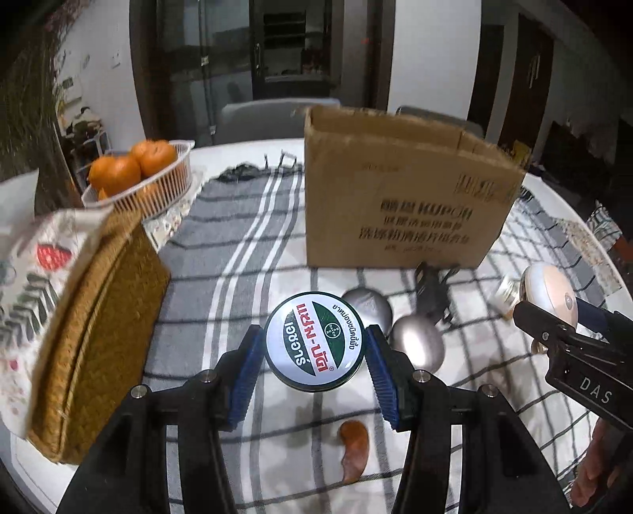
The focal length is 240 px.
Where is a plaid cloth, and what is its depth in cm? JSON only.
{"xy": [236, 256], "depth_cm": 28.9}
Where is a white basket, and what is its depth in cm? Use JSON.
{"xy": [172, 181], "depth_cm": 34.9}
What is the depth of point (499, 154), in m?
0.20
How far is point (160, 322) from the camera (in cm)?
22.3
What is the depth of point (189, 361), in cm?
19.7
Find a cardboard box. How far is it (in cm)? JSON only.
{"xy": [400, 191], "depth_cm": 19.3}
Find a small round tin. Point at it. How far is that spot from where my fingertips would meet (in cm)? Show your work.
Where the fingertips would meet: pixel (313, 332), depth ≈ 13.1 cm
Small round tin: pixel (315, 332), depth ≈ 10.7 cm
Forward = object depth − fingertip depth = 10.7 − 13.1 = -2.4 cm
Right of the fingertips ≈ 0.1 cm
Down from the fingertips ≈ -0.6 cm
Straight-line distance = √(forward² + right² + down²) = √((-2.4)² + 0.1² + (-0.6)²) = 2.5 cm
